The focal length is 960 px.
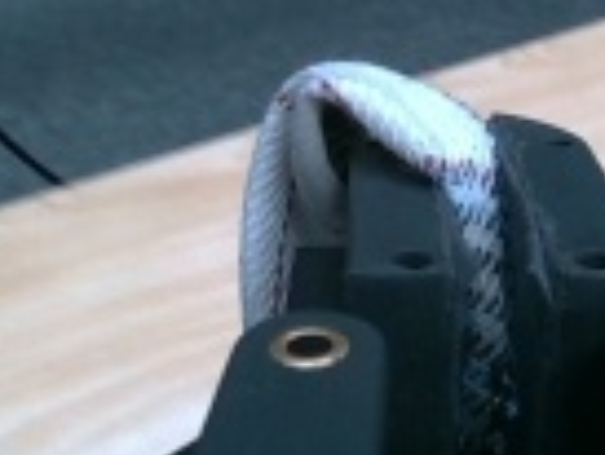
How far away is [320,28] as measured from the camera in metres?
1.47

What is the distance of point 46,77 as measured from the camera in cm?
138.5

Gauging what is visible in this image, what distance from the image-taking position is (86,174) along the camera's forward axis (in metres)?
1.27

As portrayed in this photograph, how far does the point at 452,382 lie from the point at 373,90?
0.03 meters

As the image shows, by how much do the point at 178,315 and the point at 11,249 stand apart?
0.275 feet

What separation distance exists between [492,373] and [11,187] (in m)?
1.23

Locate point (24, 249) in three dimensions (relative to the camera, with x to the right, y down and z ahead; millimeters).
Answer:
(-122, 9, 436)

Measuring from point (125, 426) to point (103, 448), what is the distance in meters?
0.01

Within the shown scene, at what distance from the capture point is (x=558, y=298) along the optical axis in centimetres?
7.7

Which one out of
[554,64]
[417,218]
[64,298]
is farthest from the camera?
[554,64]

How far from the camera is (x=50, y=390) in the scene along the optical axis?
395 millimetres

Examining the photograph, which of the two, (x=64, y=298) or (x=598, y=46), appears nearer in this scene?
(x=64, y=298)

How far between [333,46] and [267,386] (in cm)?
140.1

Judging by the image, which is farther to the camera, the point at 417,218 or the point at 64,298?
the point at 64,298

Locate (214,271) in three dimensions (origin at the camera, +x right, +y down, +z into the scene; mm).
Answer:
(-38, 19, 430)

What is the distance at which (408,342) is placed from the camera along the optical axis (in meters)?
0.08

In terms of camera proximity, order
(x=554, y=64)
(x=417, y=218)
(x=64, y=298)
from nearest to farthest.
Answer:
(x=417, y=218) < (x=64, y=298) < (x=554, y=64)

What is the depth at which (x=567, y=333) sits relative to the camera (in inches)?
3.04

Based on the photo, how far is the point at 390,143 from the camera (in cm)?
9.6

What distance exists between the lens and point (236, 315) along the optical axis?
416 millimetres

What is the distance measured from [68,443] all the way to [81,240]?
0.10 metres

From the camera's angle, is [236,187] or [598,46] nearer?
[236,187]

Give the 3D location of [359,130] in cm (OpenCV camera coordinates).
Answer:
(0.6, -1.0, 10.0)
